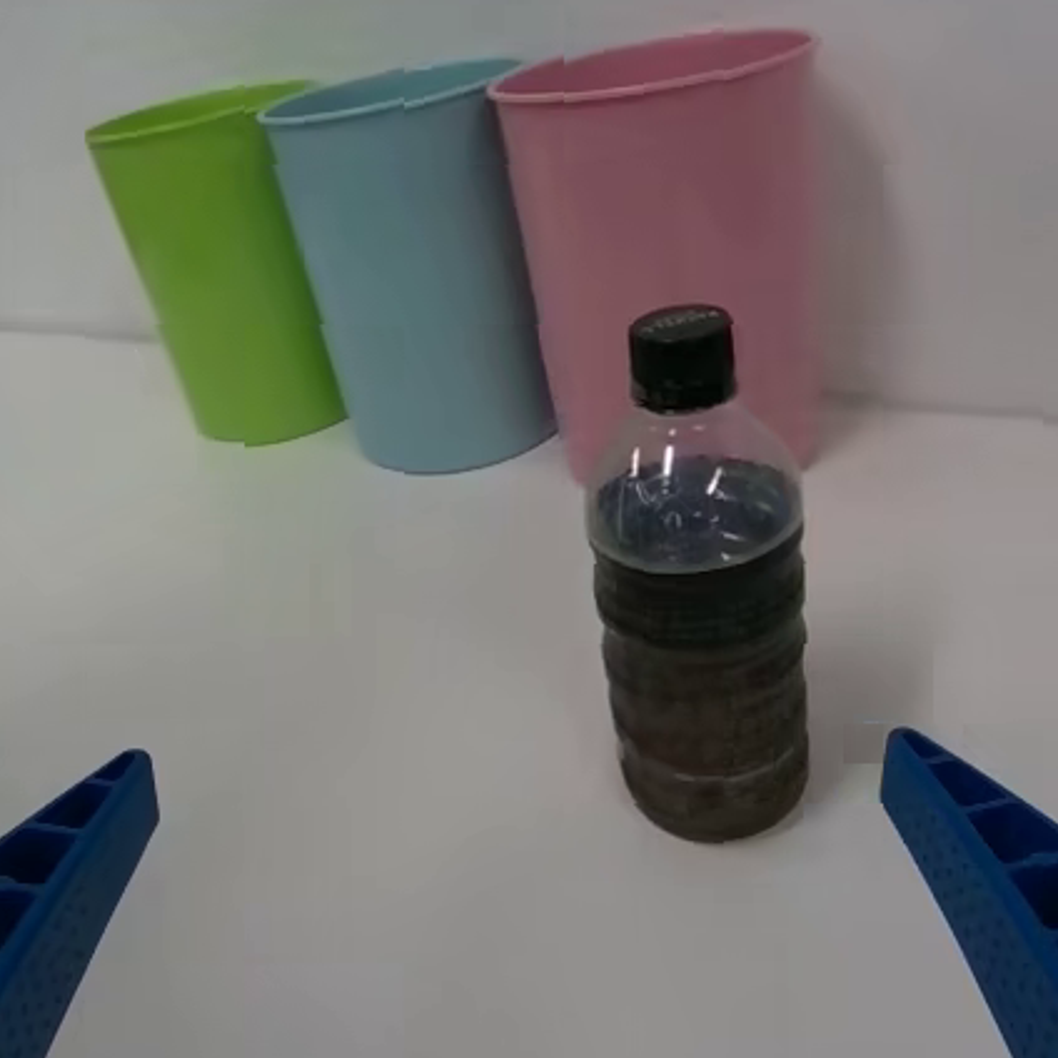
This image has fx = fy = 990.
Would the lime green bin seen at (200, 210) be right of centre in a horizontally flipped copy of this image? Answer: Yes
Is the left half of the image free of the lime green bin seen at (200, 210)? Answer: No
A vertical line starts at the photo's centre and slides sideways. To reach a side edge without ever crossing the bottle seen at (697, 537), which way should it slide, left or right? Answer: Left
